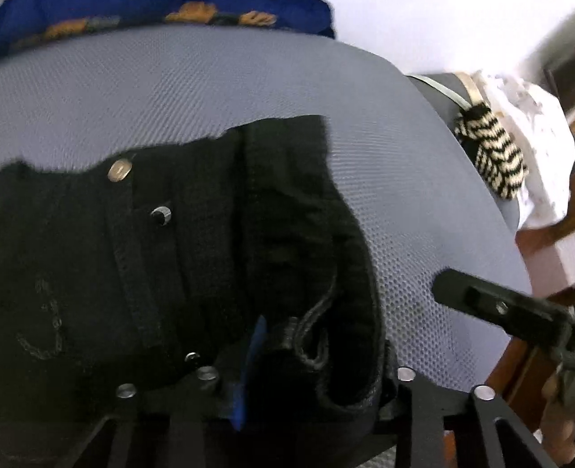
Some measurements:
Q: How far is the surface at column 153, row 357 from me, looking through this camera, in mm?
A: 105 millimeters.
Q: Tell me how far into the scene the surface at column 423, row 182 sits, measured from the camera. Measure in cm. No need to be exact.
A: 32 centimeters.
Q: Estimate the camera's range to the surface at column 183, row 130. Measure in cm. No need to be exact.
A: 21 centimeters.
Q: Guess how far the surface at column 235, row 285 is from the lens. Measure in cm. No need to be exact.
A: 12 centimeters.
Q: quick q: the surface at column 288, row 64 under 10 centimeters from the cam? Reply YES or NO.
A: NO.
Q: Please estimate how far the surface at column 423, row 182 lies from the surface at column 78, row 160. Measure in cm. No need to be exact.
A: 37 centimeters.
